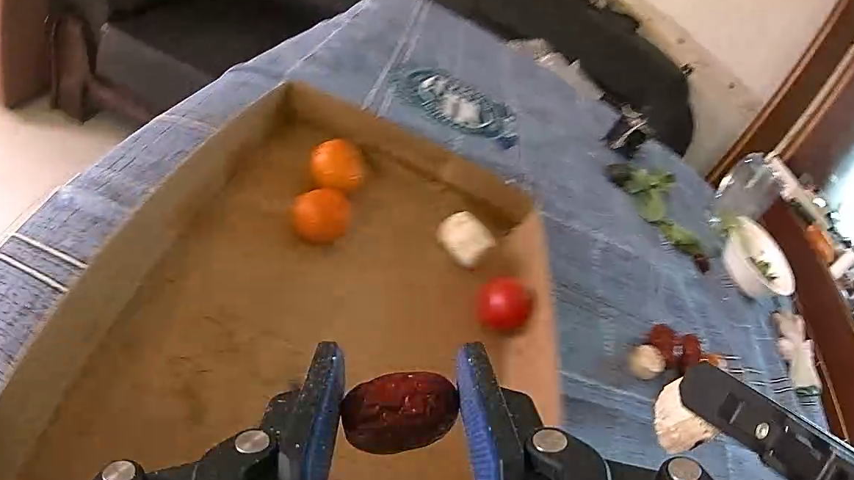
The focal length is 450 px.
If this were one lens of a stereo pair, which would show the smaller disparity between left and right images: the dark red date or the red tomato near column 503, row 302?
(A) the red tomato
(B) the dark red date

(A)

Suppose a fan blew on the shallow cardboard box near column 168, row 331 from the side that faces away from the centre of the picture. Which way would it get pushed, right or left?
(A) right
(B) left

(A)

If a depth map placed the red tomato near column 503, row 302 at the distance where the dark red date really is, would the mapped distance for the red tomato near column 503, row 302 be too low or too high?
(A) too low
(B) too high

(A)

